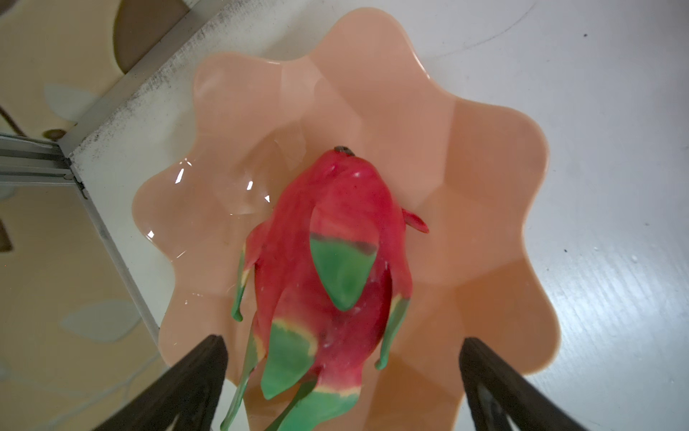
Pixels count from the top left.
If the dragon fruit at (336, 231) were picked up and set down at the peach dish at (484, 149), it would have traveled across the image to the right.
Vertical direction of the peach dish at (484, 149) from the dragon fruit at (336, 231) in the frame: up
